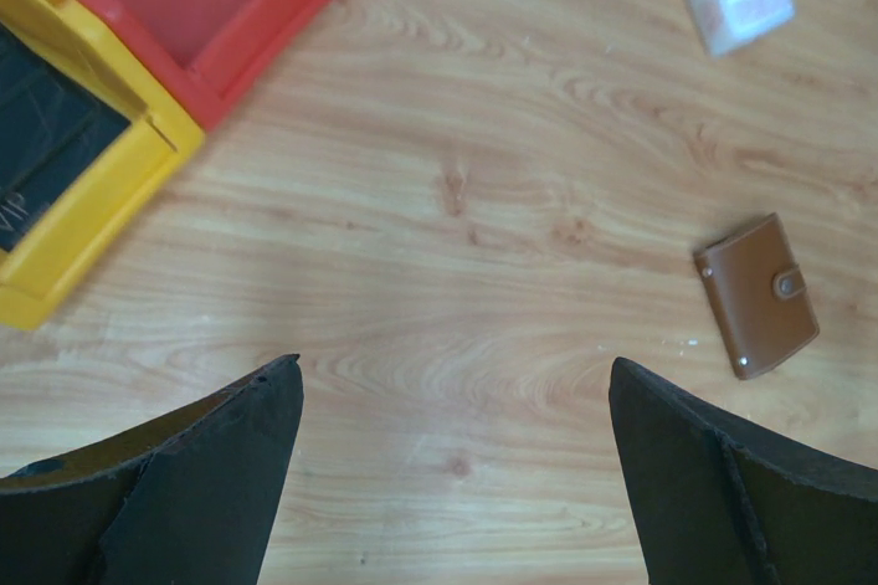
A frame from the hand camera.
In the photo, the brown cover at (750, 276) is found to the right of the gripper.
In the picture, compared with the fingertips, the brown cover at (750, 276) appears higher.
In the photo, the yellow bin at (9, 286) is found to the left of the gripper.
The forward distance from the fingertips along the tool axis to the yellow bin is 62 mm.
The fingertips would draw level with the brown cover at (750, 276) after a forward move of 183 mm.
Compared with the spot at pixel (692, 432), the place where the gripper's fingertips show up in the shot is higher.
